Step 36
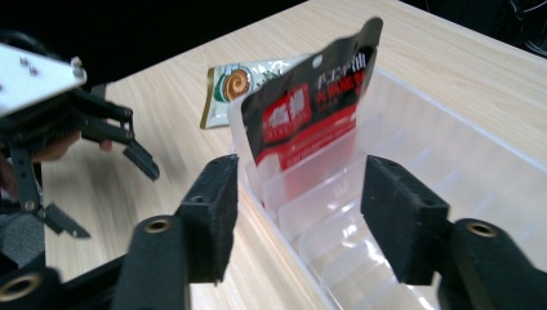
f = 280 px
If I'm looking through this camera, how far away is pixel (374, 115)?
254 mm.
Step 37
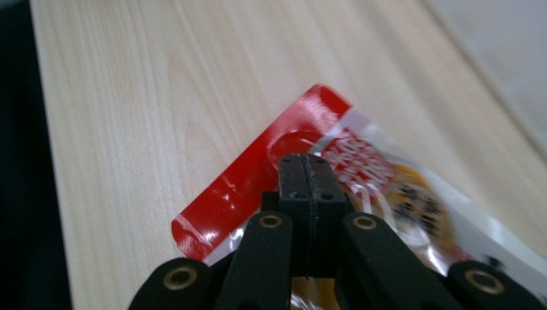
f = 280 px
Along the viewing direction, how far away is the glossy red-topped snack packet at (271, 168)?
105 mm.
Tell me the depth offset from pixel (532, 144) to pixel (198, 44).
29 mm.
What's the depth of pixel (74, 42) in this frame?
156 mm.
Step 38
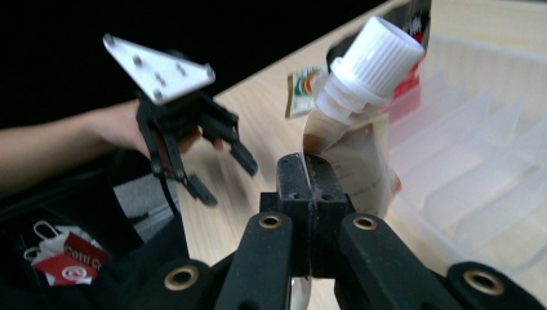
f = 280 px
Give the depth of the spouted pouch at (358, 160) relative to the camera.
116 mm.
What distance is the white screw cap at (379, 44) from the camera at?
76 mm.
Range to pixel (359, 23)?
568 mm.
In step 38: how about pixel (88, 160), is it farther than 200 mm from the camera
Yes.
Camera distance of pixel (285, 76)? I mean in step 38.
520 mm.
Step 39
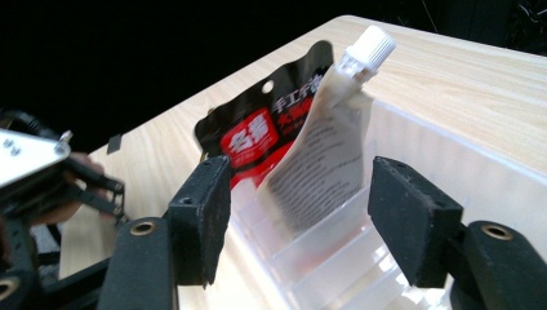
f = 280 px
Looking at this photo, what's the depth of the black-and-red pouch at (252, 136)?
197 mm.
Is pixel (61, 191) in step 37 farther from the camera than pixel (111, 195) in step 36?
No.
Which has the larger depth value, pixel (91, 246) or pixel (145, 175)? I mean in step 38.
Pixel (145, 175).
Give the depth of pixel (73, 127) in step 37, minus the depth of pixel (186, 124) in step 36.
-220 mm.
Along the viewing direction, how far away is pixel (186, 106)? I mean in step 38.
290 mm.
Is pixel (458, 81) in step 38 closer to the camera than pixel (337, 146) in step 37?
No.
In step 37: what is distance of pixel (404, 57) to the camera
142 mm.
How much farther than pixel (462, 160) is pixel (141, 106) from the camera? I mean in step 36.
194 mm.
